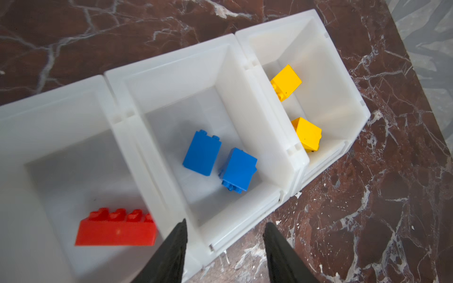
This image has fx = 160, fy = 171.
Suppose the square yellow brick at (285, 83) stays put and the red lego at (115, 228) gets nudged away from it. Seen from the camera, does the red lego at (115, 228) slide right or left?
left

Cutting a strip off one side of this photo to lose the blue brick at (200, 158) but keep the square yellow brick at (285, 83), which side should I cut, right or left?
left

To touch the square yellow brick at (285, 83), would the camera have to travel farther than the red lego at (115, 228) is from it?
yes

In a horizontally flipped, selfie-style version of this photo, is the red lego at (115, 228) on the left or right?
right

